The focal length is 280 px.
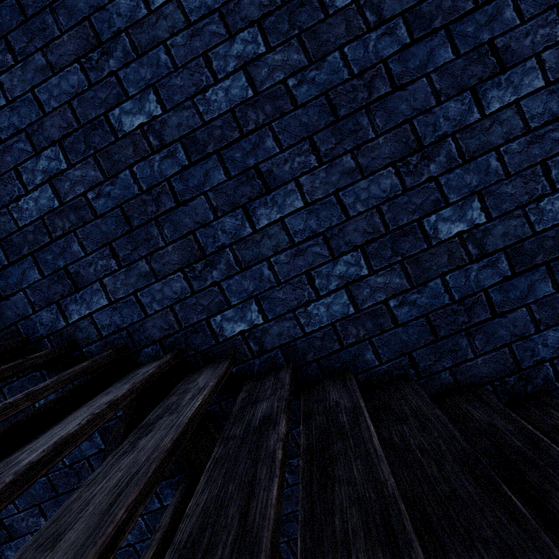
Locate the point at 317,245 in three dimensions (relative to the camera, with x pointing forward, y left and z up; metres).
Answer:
(1.78, -0.24, 0.21)

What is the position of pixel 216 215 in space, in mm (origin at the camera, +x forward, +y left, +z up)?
(1824, 413, 419)

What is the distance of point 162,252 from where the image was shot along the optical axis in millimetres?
1881

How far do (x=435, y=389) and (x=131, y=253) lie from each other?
220 centimetres

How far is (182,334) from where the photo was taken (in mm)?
1923

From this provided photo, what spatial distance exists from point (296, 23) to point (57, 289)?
2338mm

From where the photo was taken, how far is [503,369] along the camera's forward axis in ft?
5.74

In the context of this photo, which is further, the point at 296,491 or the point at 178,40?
the point at 296,491

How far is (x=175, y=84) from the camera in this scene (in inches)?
69.7

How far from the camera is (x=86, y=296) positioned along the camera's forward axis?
196 centimetres

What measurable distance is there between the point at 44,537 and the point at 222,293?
1.29m

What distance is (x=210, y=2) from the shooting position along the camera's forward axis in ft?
5.59

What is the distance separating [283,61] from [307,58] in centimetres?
15

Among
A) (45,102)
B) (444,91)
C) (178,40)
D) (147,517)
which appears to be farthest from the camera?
(147,517)

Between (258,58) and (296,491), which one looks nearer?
(258,58)

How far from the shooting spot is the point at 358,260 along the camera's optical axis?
177 cm

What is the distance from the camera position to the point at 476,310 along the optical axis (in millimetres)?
1732

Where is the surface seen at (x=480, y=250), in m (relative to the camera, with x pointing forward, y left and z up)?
(1.70, -1.22, 0.18)

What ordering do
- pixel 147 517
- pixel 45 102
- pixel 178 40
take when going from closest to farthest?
pixel 178 40
pixel 45 102
pixel 147 517

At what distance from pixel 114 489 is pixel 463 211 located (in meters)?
2.10

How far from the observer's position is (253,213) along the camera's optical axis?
180cm

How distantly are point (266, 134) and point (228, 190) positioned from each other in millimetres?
420

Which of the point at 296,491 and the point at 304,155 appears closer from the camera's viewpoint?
the point at 304,155
